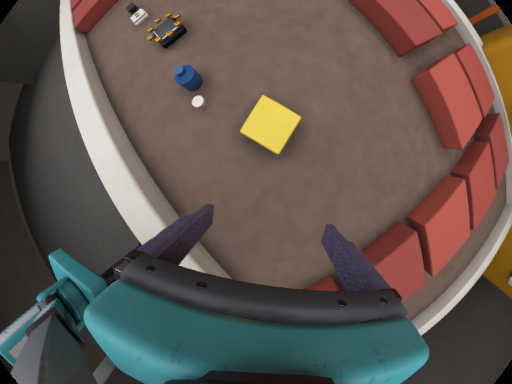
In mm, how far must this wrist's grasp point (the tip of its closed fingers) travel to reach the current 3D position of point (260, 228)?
286

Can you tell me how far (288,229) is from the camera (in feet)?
1.570

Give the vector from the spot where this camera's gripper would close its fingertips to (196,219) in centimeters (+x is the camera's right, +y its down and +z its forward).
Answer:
(-6.7, -1.3, -4.9)

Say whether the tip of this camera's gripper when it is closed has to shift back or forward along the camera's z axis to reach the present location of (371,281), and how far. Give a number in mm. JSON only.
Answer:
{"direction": "back", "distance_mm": 111}

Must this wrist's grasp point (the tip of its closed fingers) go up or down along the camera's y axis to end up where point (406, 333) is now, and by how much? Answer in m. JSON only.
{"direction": "down", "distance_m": 0.018}

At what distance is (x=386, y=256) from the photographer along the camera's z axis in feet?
1.234

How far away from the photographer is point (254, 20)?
364 millimetres

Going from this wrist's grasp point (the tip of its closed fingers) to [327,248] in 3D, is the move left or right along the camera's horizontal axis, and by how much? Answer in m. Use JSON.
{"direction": "right", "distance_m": 0.061}

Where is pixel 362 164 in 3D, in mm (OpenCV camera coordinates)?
(281, -73, 427)

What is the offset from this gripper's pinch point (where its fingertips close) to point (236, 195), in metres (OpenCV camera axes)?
(-0.065, -0.028, 0.266)

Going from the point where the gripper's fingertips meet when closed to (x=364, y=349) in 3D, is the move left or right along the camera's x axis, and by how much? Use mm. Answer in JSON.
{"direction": "right", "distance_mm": 21}

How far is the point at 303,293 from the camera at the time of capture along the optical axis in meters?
0.068

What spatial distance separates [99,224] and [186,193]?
1841 millimetres

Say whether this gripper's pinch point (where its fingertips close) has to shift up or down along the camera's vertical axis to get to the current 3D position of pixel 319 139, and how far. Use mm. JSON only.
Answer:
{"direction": "up", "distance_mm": 167}

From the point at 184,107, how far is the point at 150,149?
0.157m

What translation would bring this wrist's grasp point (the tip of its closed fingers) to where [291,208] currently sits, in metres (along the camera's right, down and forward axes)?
(0.076, 0.006, 0.262)

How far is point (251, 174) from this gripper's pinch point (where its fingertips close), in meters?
0.266

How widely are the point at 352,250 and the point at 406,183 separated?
476 millimetres

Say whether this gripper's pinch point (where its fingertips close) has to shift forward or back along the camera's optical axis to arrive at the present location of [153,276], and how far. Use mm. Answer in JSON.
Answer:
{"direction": "back", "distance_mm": 143}

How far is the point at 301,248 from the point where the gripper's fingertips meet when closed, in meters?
0.327
